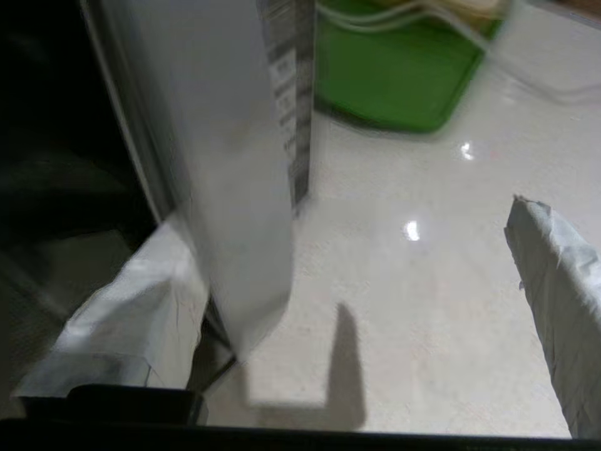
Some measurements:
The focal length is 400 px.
camera range to the green tray @ (392, 76):
44.3cm
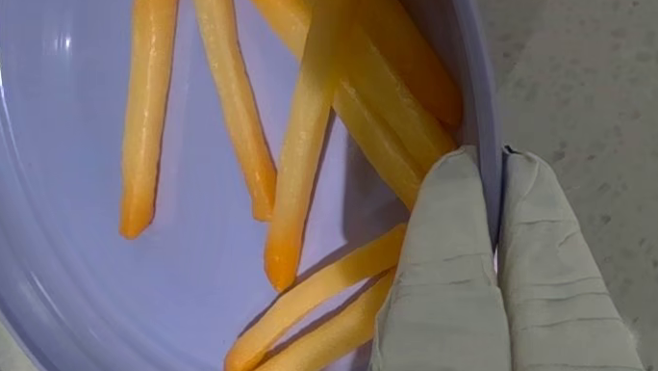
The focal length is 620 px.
camera range to the spot at pixel (41, 141):
23.3cm
